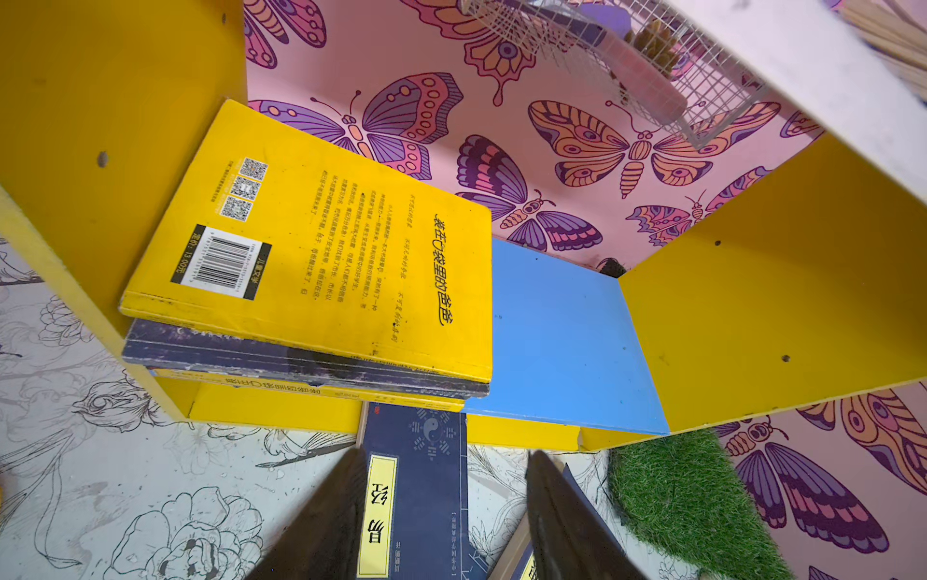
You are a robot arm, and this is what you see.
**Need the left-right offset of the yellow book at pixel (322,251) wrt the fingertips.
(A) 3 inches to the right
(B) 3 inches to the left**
B

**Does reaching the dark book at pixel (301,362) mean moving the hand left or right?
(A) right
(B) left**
B

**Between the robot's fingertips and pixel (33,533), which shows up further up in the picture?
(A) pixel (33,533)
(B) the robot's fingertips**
B

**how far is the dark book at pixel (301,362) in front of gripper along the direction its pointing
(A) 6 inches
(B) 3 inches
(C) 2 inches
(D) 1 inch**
B

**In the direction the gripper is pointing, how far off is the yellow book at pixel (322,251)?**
5 inches

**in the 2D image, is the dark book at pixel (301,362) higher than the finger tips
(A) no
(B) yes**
B

